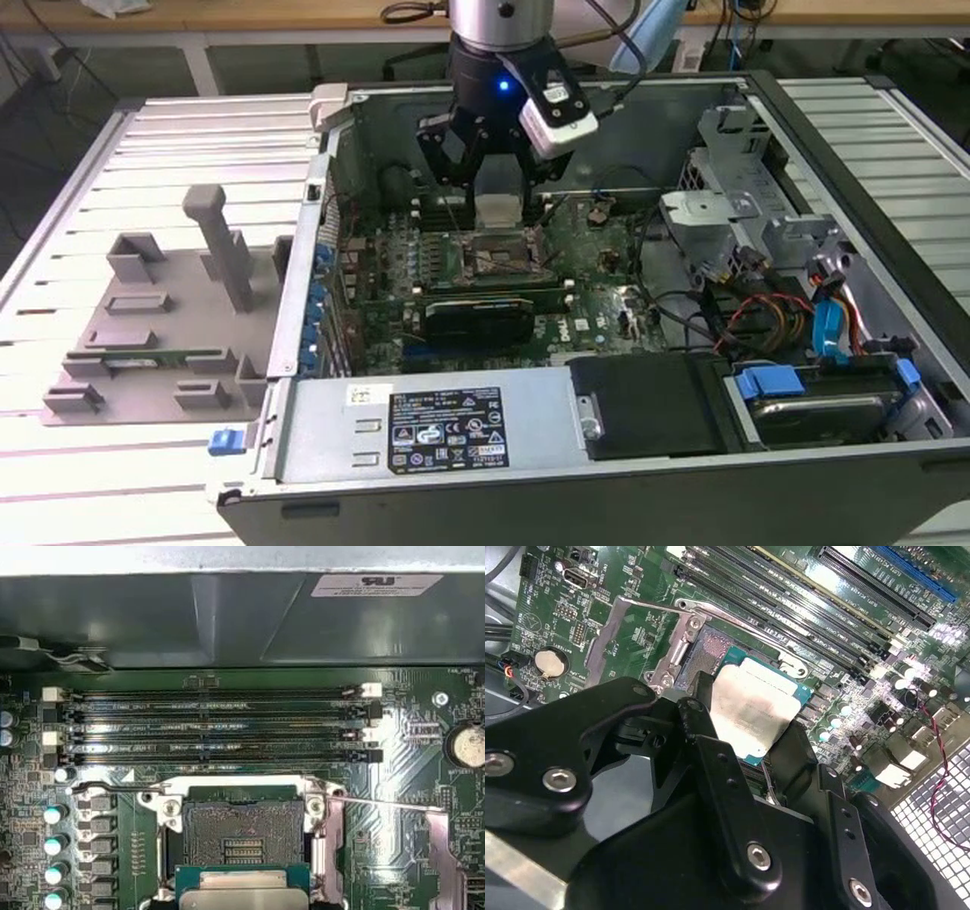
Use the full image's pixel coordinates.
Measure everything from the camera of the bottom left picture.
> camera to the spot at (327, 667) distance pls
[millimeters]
That's 234 millimeters.
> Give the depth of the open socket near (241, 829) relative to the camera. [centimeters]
Approximately 22.6 centimeters.
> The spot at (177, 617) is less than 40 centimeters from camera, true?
Yep
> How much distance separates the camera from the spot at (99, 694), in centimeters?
The depth is 22.5 centimeters.
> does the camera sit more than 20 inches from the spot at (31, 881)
Nope
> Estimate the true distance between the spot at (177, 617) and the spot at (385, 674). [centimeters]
Looks like 12.8 centimeters.
